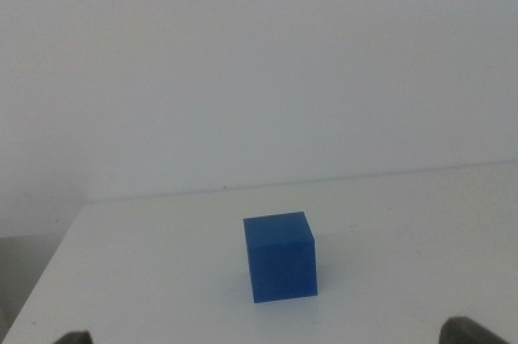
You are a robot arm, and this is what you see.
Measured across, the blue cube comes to 5.1 cm.
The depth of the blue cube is 41.8 cm.
